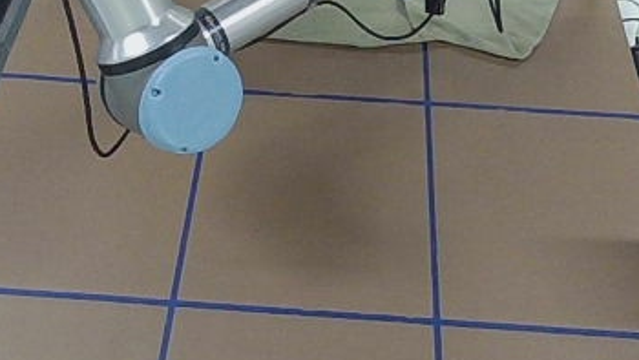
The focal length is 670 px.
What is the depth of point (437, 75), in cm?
127.1
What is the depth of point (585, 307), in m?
1.016
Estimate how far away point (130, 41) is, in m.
0.679
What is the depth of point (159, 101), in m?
0.674
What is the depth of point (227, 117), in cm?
73.2
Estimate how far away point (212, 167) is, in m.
1.155
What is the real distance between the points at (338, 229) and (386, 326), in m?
0.169
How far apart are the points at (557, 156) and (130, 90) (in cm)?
78.9
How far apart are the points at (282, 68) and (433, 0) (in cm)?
32.3
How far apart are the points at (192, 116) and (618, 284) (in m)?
0.733
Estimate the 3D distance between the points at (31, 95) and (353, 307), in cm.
69.4
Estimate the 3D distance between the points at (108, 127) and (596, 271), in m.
0.846
